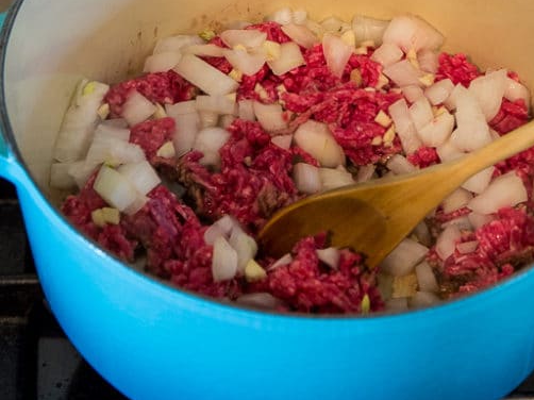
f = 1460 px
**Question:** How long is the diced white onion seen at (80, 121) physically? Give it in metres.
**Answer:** 0.037

